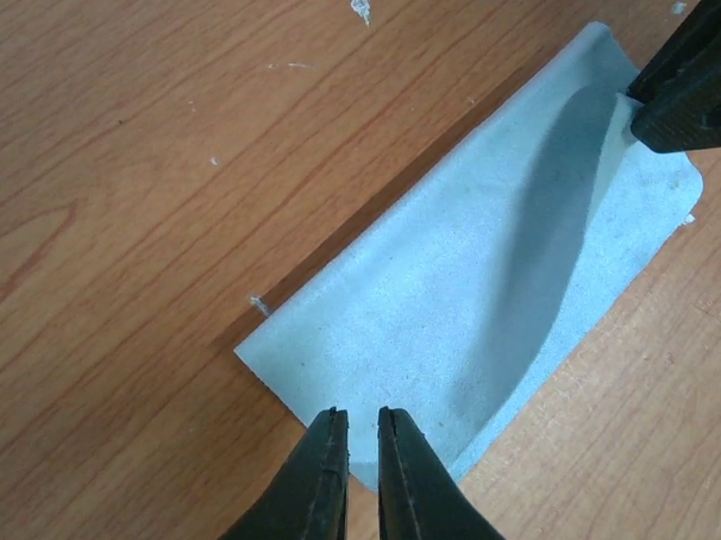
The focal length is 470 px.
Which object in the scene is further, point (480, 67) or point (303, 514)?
point (480, 67)

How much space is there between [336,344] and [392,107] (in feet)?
0.23

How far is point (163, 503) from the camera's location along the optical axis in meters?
0.11

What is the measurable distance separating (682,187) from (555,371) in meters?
0.07

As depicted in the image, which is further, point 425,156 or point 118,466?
point 425,156

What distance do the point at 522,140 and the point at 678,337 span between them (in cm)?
7.7

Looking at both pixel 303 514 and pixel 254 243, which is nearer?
pixel 303 514

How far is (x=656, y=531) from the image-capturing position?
0.440 feet

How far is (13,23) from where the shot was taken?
0.393 ft

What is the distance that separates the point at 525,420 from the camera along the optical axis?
131 mm

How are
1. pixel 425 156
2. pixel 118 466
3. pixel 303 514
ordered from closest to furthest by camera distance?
pixel 303 514 → pixel 118 466 → pixel 425 156

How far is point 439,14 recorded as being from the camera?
14.1 cm

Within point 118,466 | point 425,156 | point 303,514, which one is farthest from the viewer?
point 425,156

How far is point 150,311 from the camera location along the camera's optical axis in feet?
0.39

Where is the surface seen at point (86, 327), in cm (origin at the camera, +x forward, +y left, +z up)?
(11.5, 6.9, -1.4)

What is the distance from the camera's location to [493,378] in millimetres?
130

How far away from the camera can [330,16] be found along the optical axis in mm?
135

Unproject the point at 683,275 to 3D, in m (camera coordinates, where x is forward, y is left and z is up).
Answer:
(0.145, -0.101, -0.002)

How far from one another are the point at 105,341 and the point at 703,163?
18.7 centimetres

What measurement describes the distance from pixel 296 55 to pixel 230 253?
0.06 meters

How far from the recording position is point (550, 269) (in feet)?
0.45

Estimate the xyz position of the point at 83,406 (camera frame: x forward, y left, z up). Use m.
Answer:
(0.113, 0.068, -0.034)

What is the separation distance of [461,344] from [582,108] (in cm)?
8.2
